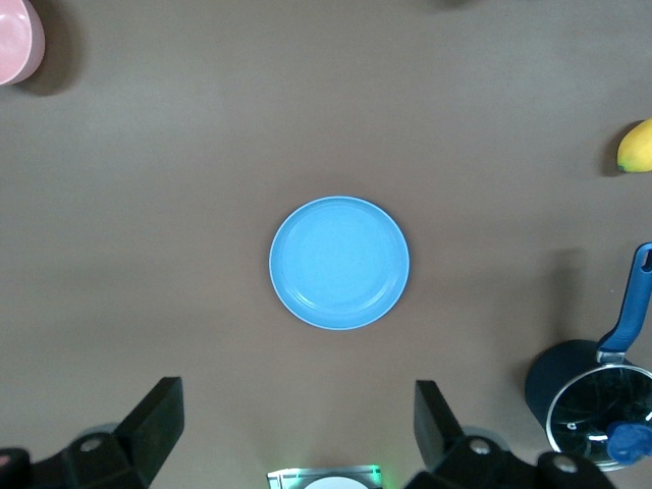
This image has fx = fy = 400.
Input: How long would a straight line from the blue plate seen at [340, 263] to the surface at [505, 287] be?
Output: 24.9 cm
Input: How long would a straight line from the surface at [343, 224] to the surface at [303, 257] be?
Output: 7.5 cm
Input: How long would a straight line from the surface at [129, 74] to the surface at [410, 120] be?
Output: 38.1 cm
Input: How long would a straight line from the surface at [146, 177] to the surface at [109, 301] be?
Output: 20.3 cm
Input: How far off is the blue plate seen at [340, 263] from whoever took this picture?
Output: 57.1 cm
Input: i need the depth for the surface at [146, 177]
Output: 55.6 cm
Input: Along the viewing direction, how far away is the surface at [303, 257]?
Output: 56.9 cm
